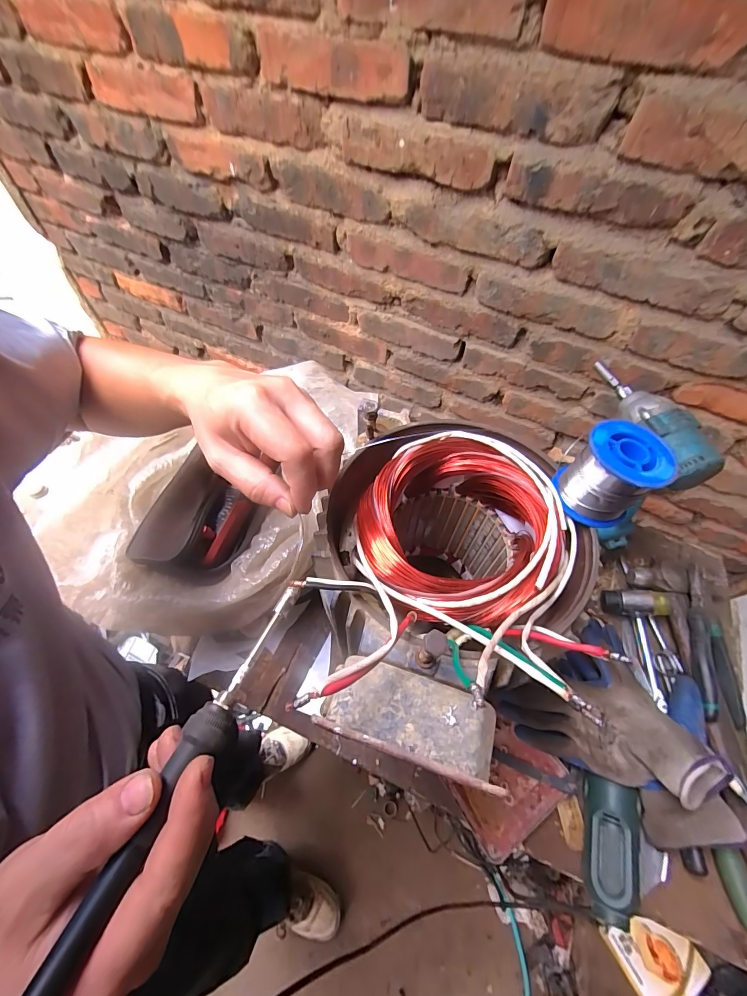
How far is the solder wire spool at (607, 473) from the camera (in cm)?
30.4
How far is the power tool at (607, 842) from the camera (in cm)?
37.7
